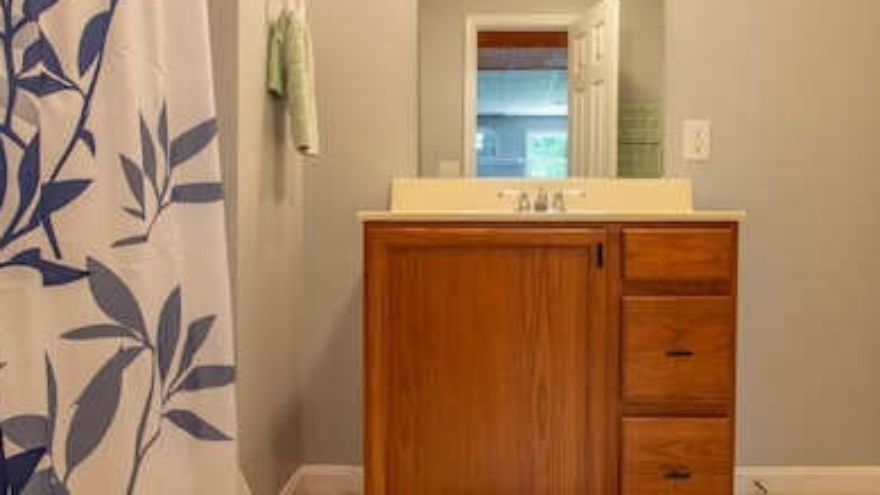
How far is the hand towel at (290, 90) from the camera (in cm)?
159.3
